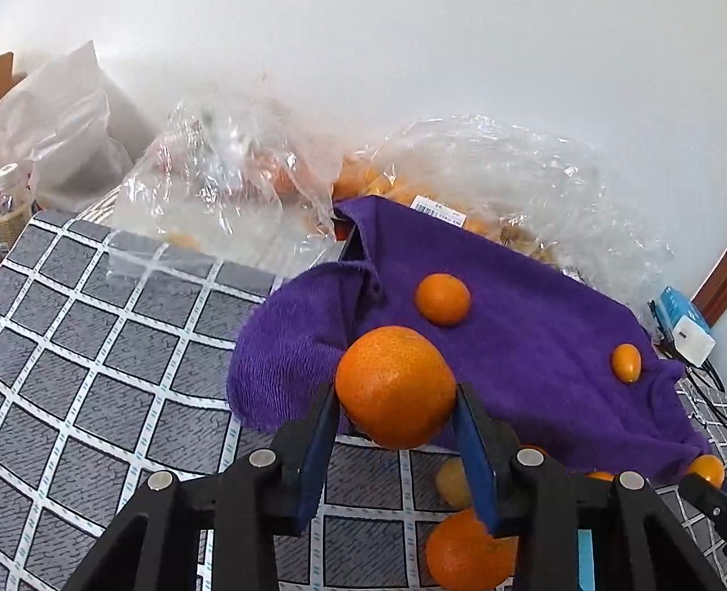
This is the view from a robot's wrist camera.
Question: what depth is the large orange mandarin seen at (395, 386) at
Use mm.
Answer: 99

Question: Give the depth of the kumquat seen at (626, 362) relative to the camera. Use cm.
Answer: 25.9

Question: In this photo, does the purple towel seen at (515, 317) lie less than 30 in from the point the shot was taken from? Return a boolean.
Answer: True

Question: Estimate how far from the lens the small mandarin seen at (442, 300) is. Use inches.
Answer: 9.3

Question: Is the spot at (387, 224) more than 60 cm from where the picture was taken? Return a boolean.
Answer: False

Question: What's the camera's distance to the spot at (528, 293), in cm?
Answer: 32.8

